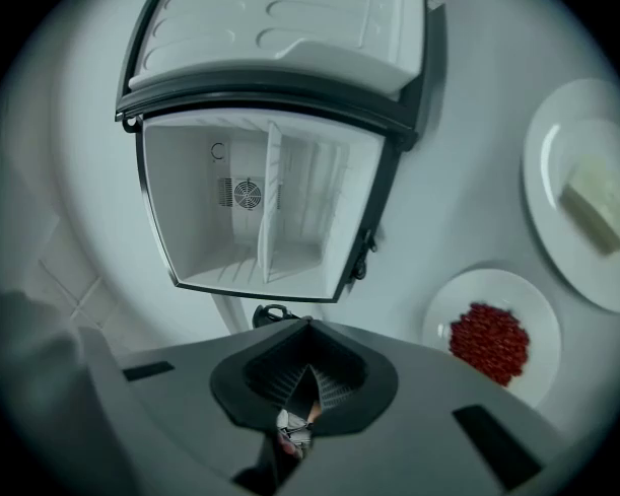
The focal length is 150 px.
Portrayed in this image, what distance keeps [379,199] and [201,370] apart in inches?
12.22

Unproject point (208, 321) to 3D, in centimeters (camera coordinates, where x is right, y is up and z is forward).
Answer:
(-99.3, -71.4, 126.1)

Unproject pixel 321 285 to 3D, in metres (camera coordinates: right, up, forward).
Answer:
(0.031, -0.104, 0.417)

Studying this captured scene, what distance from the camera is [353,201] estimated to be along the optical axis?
29.5 cm

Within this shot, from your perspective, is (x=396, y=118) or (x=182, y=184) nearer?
(x=396, y=118)

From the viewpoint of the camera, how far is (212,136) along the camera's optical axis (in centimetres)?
31.9

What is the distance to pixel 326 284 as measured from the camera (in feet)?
1.359

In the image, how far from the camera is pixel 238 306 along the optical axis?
134.7cm

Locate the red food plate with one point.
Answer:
[491, 341]

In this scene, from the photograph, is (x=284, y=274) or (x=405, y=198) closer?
(x=405, y=198)

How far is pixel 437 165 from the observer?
156 millimetres

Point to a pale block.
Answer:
(596, 215)

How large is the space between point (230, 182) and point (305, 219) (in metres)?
0.259

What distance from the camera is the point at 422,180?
0.186m

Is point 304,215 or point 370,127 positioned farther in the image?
point 304,215

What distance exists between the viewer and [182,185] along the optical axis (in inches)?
11.40

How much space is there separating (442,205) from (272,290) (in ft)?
1.251

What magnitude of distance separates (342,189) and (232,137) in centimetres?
32.5

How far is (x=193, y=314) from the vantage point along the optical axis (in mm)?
1201
